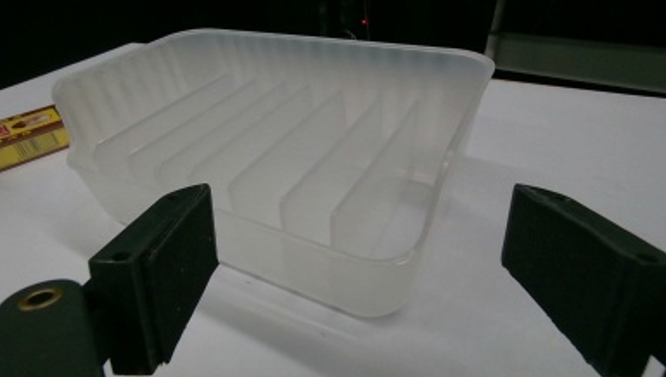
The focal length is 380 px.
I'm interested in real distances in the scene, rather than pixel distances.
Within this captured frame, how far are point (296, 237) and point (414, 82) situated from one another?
0.452 feet

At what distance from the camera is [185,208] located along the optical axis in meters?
0.082

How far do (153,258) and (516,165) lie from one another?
28.0 centimetres

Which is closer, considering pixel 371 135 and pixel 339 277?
pixel 339 277

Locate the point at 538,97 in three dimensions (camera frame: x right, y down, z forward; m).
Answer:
(0.205, -0.091, 0.377)

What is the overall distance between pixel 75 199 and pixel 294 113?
18.0cm

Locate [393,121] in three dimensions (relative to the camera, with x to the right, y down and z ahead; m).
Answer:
(0.041, -0.045, 0.257)

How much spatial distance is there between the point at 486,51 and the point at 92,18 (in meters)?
1.443

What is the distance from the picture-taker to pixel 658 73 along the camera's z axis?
1.376m

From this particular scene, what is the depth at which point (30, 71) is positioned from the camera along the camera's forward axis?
1.014 meters

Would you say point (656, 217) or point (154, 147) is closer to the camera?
point (154, 147)

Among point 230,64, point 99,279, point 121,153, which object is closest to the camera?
point 99,279

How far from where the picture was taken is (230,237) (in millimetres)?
187

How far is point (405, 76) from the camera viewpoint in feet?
0.789

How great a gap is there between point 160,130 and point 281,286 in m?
0.133

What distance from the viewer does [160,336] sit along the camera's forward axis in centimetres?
6.8

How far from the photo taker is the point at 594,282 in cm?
7.2

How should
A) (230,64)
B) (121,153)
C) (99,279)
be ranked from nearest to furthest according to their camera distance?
1. (99,279)
2. (121,153)
3. (230,64)

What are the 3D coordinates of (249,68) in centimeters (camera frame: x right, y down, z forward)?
(-6.4, -9.3, 29.0)

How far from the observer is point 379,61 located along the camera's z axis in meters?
0.243

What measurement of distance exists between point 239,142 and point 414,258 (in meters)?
0.118

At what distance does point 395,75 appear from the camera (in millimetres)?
243

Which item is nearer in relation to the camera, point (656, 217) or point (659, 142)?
point (656, 217)
